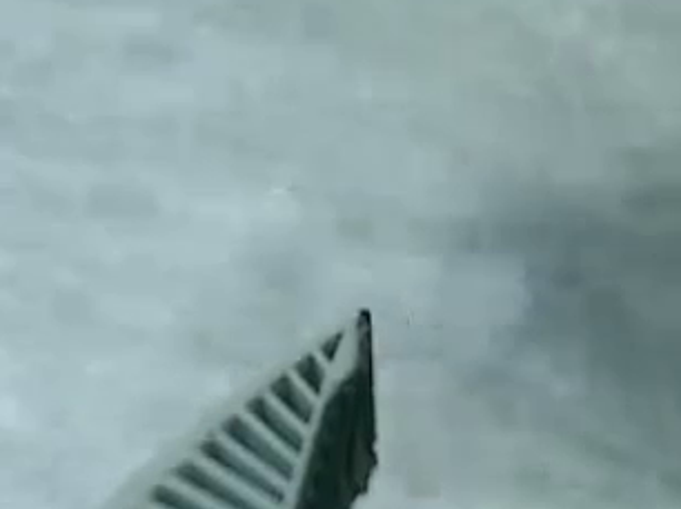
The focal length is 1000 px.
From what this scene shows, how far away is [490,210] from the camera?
143 millimetres

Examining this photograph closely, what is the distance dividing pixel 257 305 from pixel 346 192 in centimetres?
2.2

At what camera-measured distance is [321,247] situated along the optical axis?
0.151 m

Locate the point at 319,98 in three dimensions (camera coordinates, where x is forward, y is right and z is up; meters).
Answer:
(0.148, -0.003, 0.023)

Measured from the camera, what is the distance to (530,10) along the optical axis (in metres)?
0.138

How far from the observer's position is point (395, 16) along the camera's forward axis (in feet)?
0.470

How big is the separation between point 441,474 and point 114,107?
74 mm

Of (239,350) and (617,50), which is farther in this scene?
(239,350)

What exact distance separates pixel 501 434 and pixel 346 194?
0.137ft

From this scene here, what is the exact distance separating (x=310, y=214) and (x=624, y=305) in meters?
0.048

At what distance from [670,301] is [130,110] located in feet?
0.278

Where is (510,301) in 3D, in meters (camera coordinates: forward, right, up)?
(0.143, 0.024, -0.007)

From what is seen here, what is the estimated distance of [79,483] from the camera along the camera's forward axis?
165 mm

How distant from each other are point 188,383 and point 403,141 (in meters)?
0.050

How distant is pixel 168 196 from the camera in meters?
0.156

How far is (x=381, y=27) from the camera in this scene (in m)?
0.144

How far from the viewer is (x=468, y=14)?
140 millimetres

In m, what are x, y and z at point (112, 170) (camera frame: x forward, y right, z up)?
(0.158, -0.034, 0.013)

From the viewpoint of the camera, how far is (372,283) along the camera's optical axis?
149 mm
